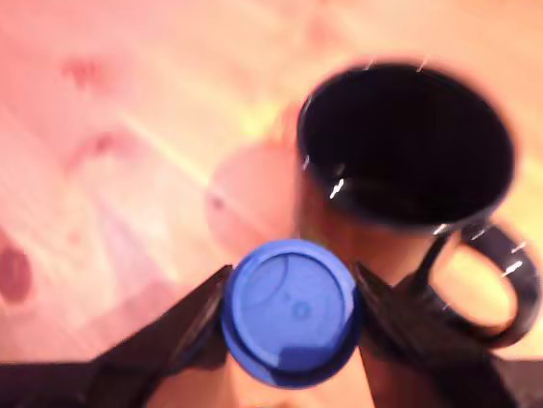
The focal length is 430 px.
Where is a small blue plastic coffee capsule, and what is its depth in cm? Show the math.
Location: (291, 317)
Edge pixels: (290, 239), (290, 388)
Apparent size = 388 - 239 = 149 px
Physical size ~ 3.5 cm
Distance from the camera = focal length * physical size / apparent size = 430 * 3.5 / 149 = 10.1 cm
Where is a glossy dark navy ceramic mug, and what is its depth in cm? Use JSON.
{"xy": [406, 139], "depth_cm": 21.6}
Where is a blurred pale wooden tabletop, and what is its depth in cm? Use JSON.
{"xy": [106, 91], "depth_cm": 30.4}
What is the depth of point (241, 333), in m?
0.101
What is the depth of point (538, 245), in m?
0.244
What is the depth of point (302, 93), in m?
0.304
